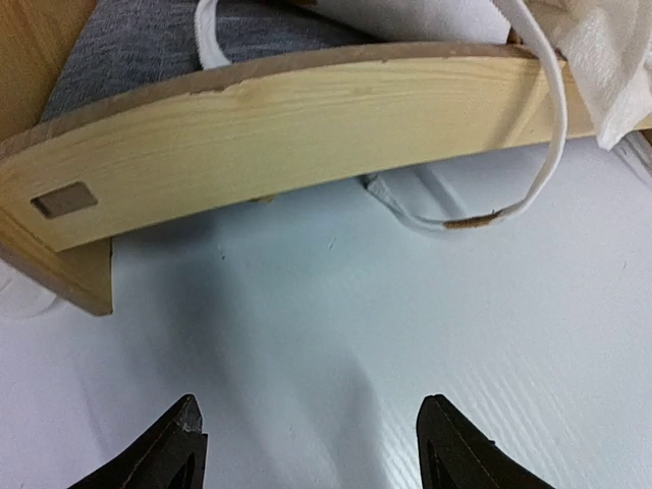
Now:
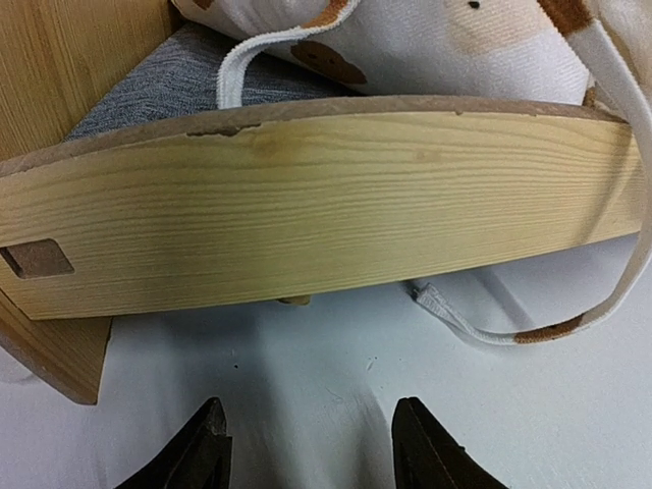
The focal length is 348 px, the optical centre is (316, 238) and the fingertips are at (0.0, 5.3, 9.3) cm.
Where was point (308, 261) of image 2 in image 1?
[277, 168]
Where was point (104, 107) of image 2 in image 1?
[80, 55]
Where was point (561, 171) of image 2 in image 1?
[476, 95]
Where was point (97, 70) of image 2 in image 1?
[64, 22]
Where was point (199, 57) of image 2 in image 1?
out of view
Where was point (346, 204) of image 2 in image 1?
[303, 127]
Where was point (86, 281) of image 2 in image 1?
[106, 209]
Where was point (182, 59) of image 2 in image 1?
out of view
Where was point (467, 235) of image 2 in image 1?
[398, 143]
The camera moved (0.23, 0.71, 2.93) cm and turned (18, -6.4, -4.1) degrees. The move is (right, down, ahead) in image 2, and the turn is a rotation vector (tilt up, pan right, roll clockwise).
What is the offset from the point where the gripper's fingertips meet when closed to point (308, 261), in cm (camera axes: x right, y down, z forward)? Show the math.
In image 1: (277, 168)
Lens distortion: small
With the camera's turn undone = (277, 168) rotated by (-18, 6.4, 4.1) degrees = (318, 277)
Disparity in y = 277 - 261 = 16 px
Pixels from centre = 277 - 238 = 39 px
Depth = (focal length * move down - pixels from centre * move ahead) / disparity = (348 * 0.71 - 39 * 2.93) / 16 = (247.08 - 114.27) / 16 = 132.81 / 16 = 8.3 cm
Right of the camera = (x - centre x) * depth / focal length = (308 - 316) * 8.3 / 348 = -0.2 cm
Down from the camera = (y - centre y) * depth / focal length = (261 - 238) * 8.3 / 348 = 0.5 cm
Offset = (right, down, depth) - fingertips = (-0.2, 0.5, 8.3) - (0.0, 5.3, 9.3) = (-0.2, -4.8, -1.0) cm
Would the fingertips close on that exact spot? no
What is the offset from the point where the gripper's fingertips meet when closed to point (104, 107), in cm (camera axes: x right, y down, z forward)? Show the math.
In image 1: (80, 55)
Lens distortion: too large to triangulate
Depth by eye ≈ 12.6 cm
Right of the camera ≈ -9.3 cm
Down from the camera ≈ -5.8 cm
Offset = (right, down, depth) - fingertips = (-9.3, -5.8, 12.6) - (0.0, 5.3, 9.3) = (-9.3, -11.1, 3.3) cm
Would the fingertips close on that exact spot? no
